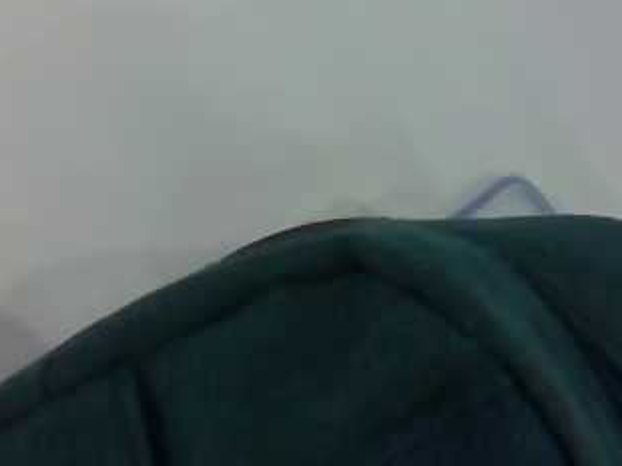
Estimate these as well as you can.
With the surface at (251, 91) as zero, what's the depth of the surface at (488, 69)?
roughly 15.0cm

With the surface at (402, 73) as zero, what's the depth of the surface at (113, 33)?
roughly -13.0cm

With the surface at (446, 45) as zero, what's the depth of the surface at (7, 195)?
roughly -24.0cm

